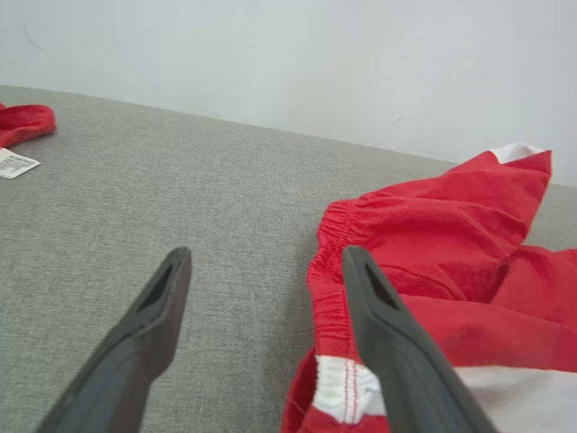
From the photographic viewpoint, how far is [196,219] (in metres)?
0.243

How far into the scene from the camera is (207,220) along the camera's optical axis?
0.245 m

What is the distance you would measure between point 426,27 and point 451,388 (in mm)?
603

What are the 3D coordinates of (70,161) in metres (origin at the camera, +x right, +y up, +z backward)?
(-0.159, 0.040, -0.266)

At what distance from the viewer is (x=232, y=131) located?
1.281ft

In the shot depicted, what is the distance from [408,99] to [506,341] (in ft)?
1.663

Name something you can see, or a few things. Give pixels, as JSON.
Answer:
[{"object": "garment", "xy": [481, 294]}]

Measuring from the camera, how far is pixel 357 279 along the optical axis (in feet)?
0.306

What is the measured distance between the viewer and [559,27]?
0.587 metres

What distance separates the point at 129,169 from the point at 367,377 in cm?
22.2

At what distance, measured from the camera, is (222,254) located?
224mm

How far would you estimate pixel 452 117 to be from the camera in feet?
2.100

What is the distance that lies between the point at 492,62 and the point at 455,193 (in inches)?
17.71

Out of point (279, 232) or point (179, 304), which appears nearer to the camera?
point (179, 304)

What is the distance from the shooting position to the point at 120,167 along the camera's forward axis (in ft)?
0.896

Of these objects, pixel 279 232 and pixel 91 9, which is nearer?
pixel 279 232

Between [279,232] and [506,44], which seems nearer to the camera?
[279,232]

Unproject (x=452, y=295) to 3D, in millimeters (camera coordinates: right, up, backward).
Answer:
(84, -41, -204)
